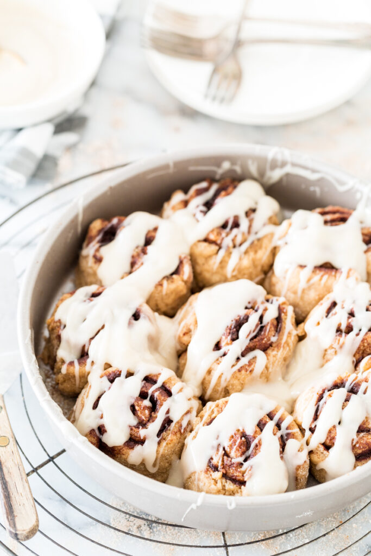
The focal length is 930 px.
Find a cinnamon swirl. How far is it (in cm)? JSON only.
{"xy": [102, 334], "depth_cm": 52.7}
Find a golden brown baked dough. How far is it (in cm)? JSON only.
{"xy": [139, 419], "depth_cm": 50.3}
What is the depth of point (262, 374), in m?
0.53
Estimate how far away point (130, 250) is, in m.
0.57
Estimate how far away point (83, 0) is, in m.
0.70
